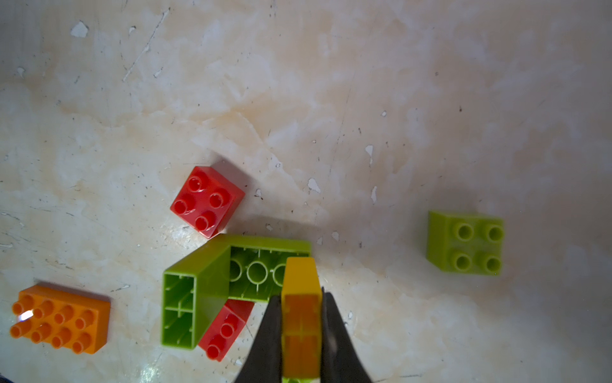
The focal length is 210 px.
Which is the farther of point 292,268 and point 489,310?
point 489,310

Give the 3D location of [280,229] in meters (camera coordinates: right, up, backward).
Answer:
(-0.013, -0.029, -0.150)

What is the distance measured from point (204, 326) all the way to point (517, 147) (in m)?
0.208

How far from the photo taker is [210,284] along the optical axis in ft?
0.348

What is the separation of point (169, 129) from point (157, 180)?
0.115 ft

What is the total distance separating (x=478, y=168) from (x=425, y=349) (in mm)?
119

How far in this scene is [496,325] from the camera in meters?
0.143

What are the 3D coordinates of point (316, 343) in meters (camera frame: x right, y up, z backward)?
(0.005, -0.046, -0.067)

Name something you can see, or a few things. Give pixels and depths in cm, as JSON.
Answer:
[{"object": "yellow brick", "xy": [300, 281], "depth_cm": 9.1}]

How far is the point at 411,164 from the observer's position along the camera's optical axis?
0.143m

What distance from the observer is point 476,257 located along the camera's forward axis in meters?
0.124

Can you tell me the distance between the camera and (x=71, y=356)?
0.166m

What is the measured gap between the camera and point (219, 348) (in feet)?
0.435

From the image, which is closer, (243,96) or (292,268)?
(292,268)

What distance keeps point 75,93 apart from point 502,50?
0.296 meters

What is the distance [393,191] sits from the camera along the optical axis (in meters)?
0.144

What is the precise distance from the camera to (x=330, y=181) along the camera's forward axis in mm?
147

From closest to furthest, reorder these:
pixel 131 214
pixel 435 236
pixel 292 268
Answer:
pixel 292 268 < pixel 435 236 < pixel 131 214
